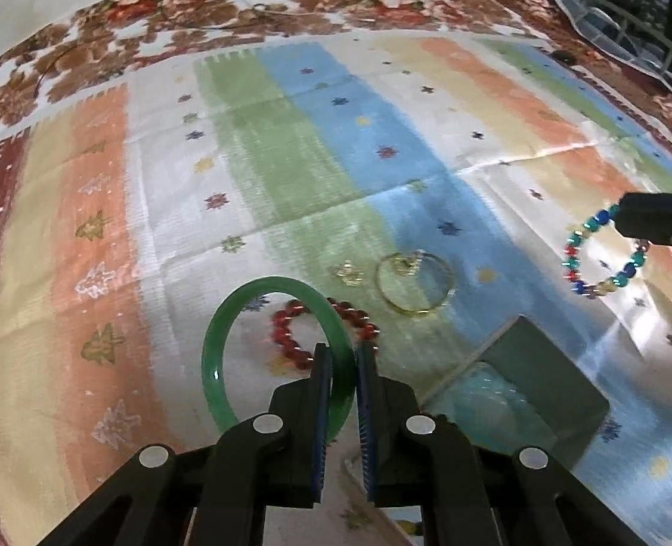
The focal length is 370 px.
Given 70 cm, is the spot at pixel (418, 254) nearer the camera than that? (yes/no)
yes

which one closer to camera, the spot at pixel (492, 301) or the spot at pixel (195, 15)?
the spot at pixel (492, 301)

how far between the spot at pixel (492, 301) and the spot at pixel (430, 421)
about 24.2 cm

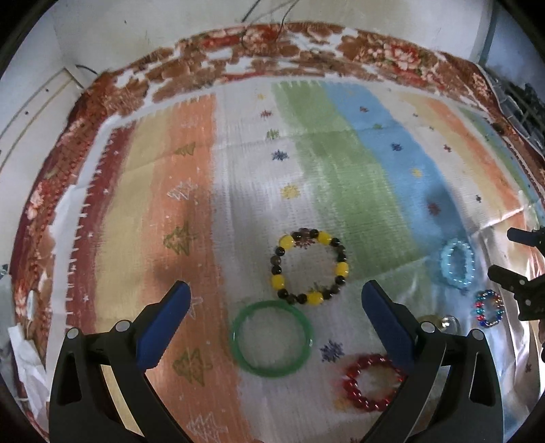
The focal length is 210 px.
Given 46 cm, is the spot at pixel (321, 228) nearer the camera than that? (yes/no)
yes

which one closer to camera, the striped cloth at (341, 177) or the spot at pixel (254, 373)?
the spot at pixel (254, 373)

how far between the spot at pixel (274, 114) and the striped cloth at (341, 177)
about 16.8 cm

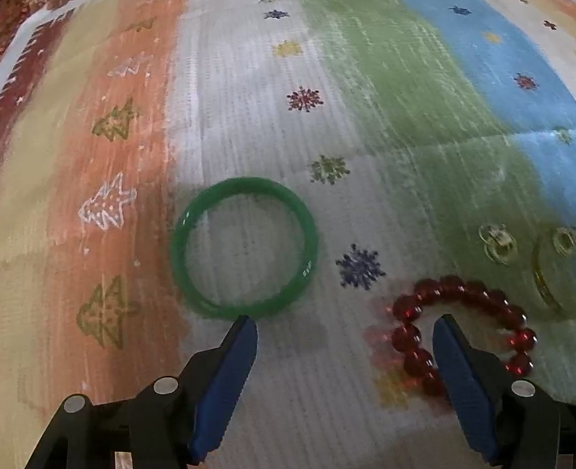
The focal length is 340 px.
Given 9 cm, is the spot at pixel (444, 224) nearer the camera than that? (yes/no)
no

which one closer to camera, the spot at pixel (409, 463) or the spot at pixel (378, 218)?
the spot at pixel (409, 463)

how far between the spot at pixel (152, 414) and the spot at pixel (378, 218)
about 13.8 cm

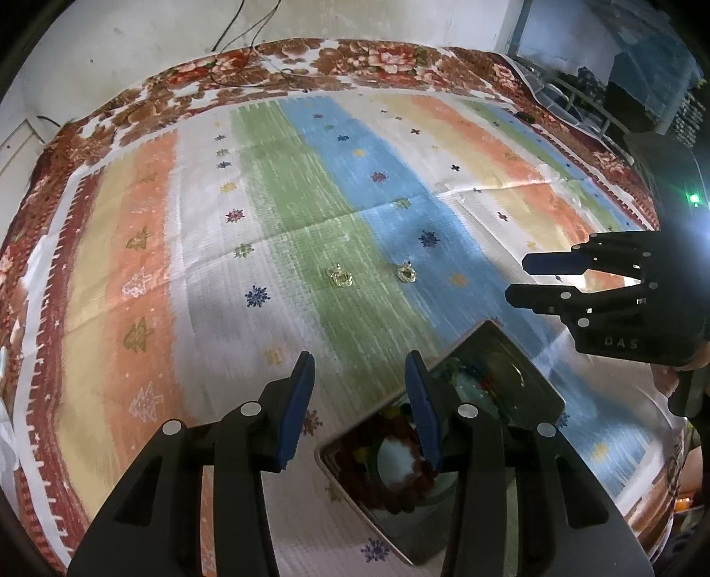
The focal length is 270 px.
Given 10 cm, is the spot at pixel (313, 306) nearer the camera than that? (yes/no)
no

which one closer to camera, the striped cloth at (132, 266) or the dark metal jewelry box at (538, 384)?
the dark metal jewelry box

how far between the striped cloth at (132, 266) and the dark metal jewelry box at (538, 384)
about 40.9 cm

